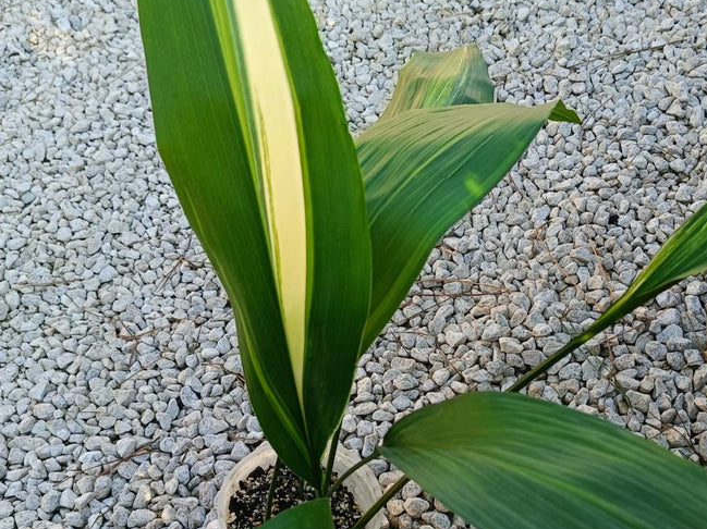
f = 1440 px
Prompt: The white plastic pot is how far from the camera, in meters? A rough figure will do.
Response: 1.4 metres

